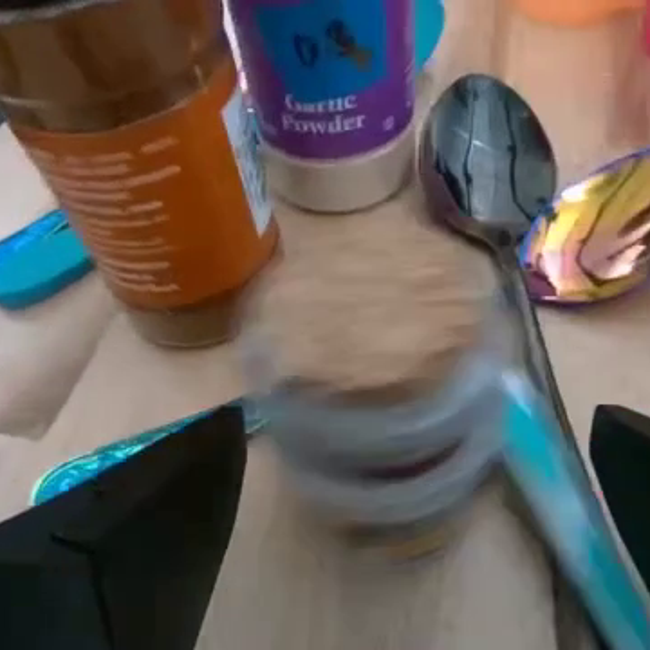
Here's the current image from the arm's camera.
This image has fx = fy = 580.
Is the blurred spice jar seen at (376, 416) or the garlic powder jar seen at (322, 91) nearer my end effector? Format: JSON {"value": "blurred spice jar"}
In this picture, the brown spice jar seen at (123, 165) is left of the gripper or right? Format: JSON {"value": "left"}
After a 3 cm push forward along its pointing axis, is the end effector still shy of the brown spice jar seen at (123, 165)? Format: JSON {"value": false}
Which way, up or down in its own camera frame, should the end effector shift to point directly at the brown spice jar seen at (123, 165)? Format: JSON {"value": "up"}
